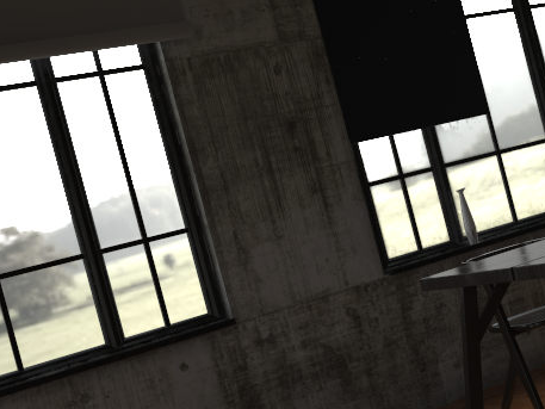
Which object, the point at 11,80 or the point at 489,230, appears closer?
the point at 11,80

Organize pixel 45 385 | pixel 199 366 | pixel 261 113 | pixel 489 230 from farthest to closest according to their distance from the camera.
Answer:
pixel 489 230
pixel 261 113
pixel 199 366
pixel 45 385

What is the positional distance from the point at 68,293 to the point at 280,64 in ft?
6.56

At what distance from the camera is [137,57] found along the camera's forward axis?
21.7ft

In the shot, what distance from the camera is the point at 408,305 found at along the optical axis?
7.11 metres

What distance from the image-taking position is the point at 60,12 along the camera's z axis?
248 inches

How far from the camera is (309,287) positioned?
22.3 ft

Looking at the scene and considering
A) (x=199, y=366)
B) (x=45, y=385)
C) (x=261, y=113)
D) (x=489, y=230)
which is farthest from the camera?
(x=489, y=230)

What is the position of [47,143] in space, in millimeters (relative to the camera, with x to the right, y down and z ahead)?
(-1293, -350, 6304)

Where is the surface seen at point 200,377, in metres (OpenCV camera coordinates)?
(-0.42, 1.04, 6.41)

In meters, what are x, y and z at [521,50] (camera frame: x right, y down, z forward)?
(1.91, -1.18, 7.99)

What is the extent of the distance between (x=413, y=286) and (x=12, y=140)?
2.76 metres

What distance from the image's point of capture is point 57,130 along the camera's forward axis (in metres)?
6.31

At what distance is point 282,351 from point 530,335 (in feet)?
6.59

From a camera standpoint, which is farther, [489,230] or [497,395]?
[489,230]

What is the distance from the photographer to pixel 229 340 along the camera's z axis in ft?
21.4

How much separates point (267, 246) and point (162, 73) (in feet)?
4.10

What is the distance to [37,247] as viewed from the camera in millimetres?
6203

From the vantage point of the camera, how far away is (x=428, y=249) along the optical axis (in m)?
7.35

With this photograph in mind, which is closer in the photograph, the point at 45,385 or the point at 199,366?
the point at 45,385

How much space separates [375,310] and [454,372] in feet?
2.52

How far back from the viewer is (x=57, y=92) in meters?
6.36

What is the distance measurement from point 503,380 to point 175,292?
2.49 metres
